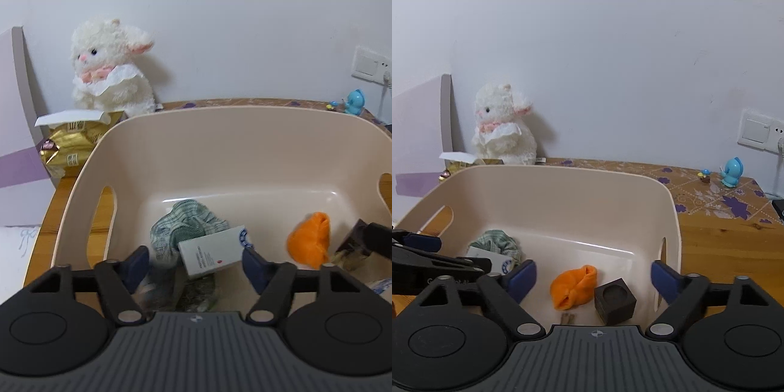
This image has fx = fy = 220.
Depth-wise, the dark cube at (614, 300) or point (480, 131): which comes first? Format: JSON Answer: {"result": "dark cube at (614, 300)"}
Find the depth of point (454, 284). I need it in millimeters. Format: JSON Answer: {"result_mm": 74}
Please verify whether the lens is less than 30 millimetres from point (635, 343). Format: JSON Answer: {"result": false}
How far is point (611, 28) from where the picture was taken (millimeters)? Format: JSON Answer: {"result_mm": 381}
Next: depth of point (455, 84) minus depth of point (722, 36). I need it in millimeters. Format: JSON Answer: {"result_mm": 182}
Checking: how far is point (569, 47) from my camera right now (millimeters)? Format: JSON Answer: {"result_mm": 422}
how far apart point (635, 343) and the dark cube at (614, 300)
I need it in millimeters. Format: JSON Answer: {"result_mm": 157}
